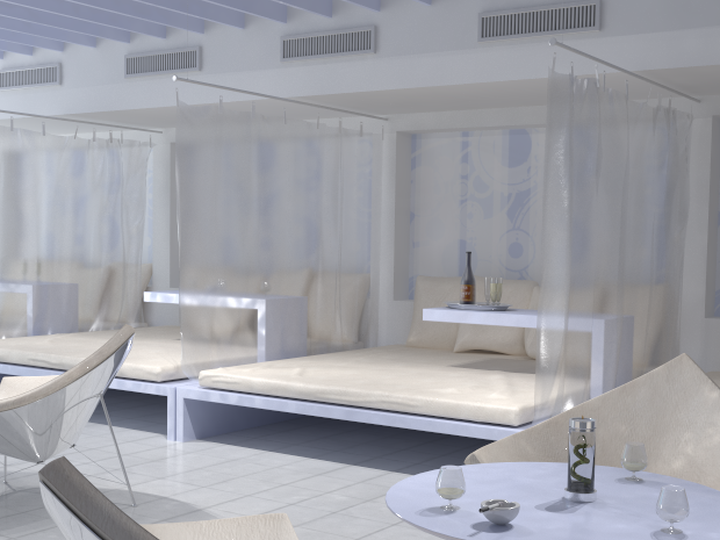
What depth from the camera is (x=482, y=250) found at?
7062 mm

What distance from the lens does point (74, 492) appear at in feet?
5.44

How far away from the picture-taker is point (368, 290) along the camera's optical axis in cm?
716

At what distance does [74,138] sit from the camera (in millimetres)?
7839

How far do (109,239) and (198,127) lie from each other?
264 cm

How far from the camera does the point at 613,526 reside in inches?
83.3

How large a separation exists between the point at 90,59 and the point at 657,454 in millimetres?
5533

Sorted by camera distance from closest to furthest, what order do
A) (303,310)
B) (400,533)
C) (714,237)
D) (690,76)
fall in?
(400,533) → (690,76) → (714,237) → (303,310)

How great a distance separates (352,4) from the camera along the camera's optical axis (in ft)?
19.4

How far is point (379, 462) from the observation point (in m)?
5.17

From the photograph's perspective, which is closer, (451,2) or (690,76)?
(690,76)

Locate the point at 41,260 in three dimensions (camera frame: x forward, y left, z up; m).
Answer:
(7.57, 2.30, 0.06)

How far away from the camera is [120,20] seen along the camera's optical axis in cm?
677

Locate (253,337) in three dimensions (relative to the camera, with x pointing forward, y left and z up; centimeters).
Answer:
(617, 63, -40)

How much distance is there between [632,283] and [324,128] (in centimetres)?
238

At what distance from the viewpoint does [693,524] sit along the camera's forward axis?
214 cm

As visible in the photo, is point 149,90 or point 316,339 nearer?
point 316,339

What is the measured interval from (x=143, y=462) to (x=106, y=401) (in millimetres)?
2013

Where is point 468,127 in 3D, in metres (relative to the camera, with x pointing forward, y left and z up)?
(6.88, -0.73, 0.95)

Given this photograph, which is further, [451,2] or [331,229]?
[331,229]

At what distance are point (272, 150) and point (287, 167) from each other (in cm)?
19

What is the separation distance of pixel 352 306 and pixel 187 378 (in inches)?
55.7

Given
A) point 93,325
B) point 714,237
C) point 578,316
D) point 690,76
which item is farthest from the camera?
point 93,325
